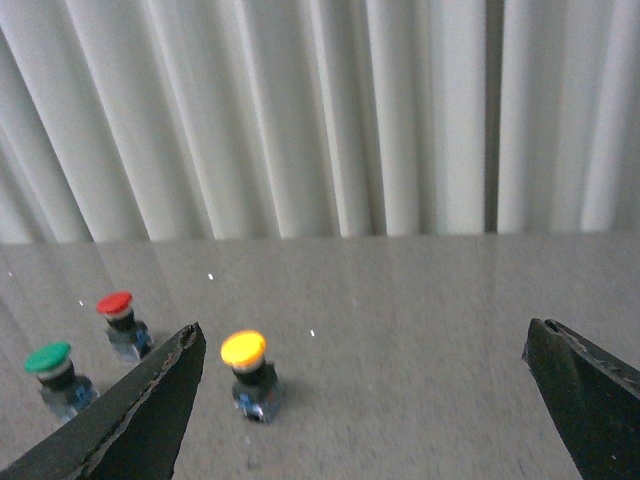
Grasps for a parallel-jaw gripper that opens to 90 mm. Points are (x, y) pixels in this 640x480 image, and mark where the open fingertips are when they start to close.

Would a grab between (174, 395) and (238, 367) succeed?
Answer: No

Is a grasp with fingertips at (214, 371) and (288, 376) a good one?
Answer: Yes

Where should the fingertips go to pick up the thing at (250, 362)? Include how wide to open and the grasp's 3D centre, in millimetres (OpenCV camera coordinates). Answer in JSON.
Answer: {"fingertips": [[218, 385], [282, 361]], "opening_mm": 58, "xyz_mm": [-61, 113, 347]}

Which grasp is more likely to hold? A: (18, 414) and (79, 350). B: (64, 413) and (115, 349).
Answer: A

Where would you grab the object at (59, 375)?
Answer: [[26, 398], [92, 361]]

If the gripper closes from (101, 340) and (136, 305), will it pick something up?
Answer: Yes

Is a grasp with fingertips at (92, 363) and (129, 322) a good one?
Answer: No

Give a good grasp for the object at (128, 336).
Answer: [[96, 332], [148, 310]]

